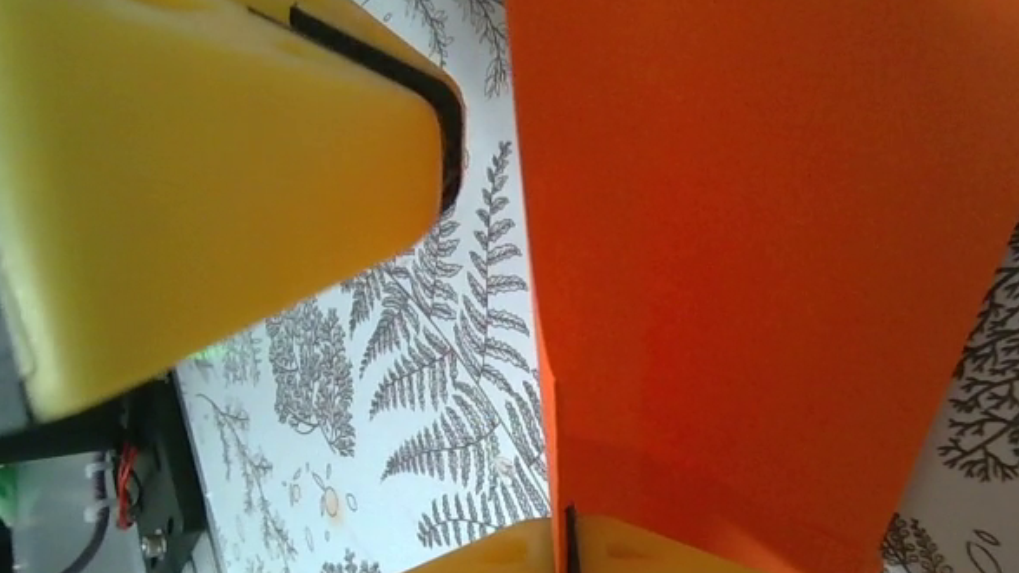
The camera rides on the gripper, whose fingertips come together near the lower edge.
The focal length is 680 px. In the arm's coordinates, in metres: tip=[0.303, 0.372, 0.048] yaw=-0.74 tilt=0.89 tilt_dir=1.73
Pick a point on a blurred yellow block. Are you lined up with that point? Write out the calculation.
Blurred yellow block: at (190, 169)
Spot straight below the gripper: (687, 506)
Offset right in the image ≈ 0.007 m, after correcting for the viewing angle (in raw pixels, the point is left of the landing spot)
Offset up in the image ≈ 0.043 m
Image right, in the arm's axes = (cos(yaw), sin(yaw)) = (cos(-0.74), sin(-0.74)) = (0.738, -0.674)
Image up, in the arm's axes = (-sin(yaw), cos(yaw)) = (0.674, 0.738)
Move = offset right × image right + offset up × image up = 0.007 × (0.738, -0.674) + 0.043 × (0.674, 0.738) = (0.034, 0.027) m
Target = tip + move = (0.303, 0.372) + (0.034, 0.027) = (0.337, 0.399) m
Distance to move = √(0.034² + 0.027²) = 0.043 m
Lined up (within 0.02 m)? 0.043 ≥ 0.02, so no
